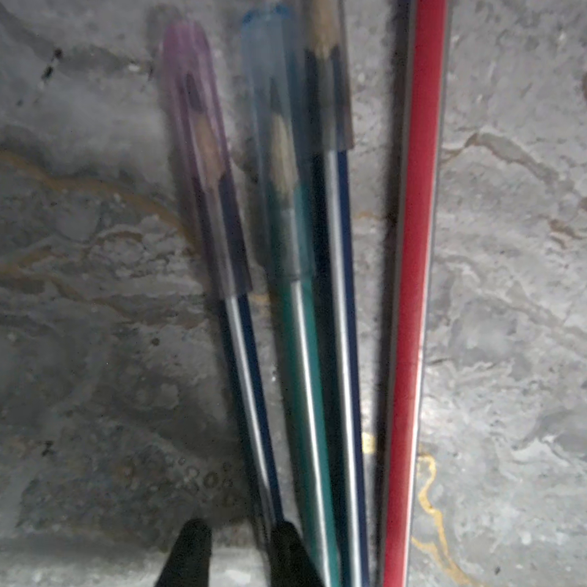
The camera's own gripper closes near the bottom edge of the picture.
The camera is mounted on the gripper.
> Report the horizontal and vertical correction that brings the gripper in line with the red pencil at x=415, y=288. (in inches)
right by 1.5 in; up by 2.0 in
> Robot, how far forward along the tool axis is the red pencil at x=415, y=288 from your fingertips, in inches?
roughly 0.9 in
